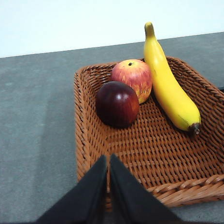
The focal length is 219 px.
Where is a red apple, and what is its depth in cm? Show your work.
Location: (132, 78)
Opposite edges: (119, 63), (151, 90)
Apparent size = √((151 - 119)² + (90 - 63)²) = 42 px
True size ≈ 6.9 cm
Distance = focal length × true size / apparent size = 219 × 6.9 / 42 = 36.0 cm
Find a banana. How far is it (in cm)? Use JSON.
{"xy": [170, 89], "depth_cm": 32.9}
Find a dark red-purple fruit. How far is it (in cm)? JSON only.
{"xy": [117, 103], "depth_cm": 29.7}
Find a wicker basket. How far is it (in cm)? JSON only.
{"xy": [220, 137], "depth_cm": 26.8}
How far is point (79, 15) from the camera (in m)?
0.642
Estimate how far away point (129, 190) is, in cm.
8.3
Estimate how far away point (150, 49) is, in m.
0.376
